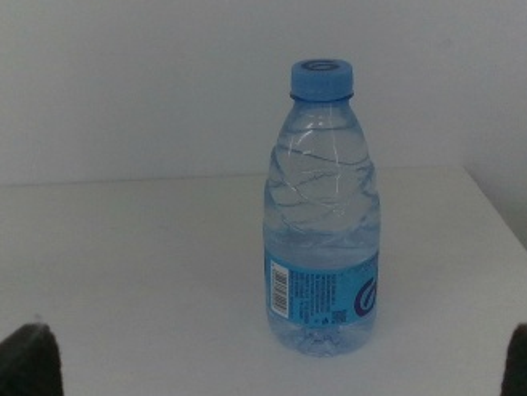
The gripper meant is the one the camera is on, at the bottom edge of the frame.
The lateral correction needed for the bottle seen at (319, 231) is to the right.
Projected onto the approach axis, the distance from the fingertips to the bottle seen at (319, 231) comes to 25.8 centimeters.
